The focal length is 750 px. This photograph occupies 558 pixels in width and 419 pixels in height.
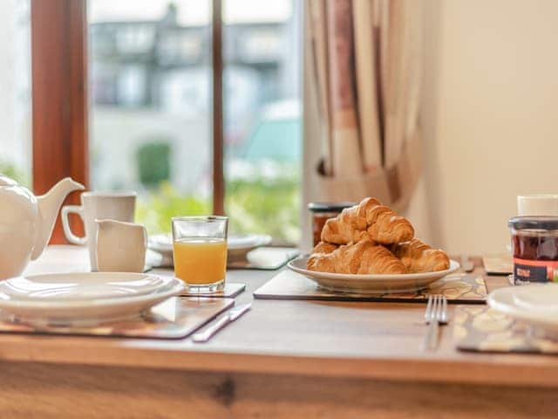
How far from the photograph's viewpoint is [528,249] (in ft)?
3.49

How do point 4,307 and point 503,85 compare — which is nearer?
point 4,307

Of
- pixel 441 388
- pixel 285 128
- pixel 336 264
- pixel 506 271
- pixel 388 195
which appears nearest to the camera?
pixel 441 388

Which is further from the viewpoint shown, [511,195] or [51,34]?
[51,34]

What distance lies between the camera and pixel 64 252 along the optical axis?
1.78 metres

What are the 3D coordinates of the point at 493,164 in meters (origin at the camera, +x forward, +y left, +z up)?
(2.09, -0.59, 0.12)

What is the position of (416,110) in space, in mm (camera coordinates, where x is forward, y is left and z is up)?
(2027, -371, 267)

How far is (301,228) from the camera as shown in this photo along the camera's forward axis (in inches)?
85.5

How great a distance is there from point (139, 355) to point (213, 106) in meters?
1.61

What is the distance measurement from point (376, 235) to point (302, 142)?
1.05 metres

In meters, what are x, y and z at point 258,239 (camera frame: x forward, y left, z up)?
(1.62, 0.04, -0.06)

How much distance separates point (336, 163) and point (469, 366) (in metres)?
1.34

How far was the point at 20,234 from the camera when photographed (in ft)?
3.92

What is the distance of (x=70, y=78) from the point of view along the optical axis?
2.50m

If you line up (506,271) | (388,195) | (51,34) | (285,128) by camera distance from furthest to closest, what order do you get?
(285,128), (51,34), (388,195), (506,271)

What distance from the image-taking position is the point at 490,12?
80.7 inches

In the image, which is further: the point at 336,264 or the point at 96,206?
the point at 96,206

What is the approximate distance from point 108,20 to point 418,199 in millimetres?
4359

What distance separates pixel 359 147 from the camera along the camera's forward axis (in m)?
2.05

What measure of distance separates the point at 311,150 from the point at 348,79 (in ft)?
0.81

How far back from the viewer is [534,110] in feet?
6.73

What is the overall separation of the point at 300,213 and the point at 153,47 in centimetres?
409

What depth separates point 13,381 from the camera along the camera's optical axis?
2.88ft
